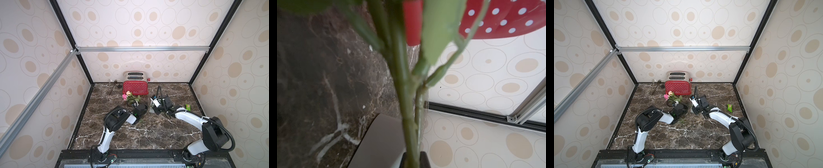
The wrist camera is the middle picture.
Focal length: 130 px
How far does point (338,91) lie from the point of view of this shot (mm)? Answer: approximately 102mm
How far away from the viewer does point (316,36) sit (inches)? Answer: approximately 3.2in
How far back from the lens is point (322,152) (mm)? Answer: approximately 96mm
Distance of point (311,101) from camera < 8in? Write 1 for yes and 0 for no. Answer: 1
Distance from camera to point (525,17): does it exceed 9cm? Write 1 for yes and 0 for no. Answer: 1
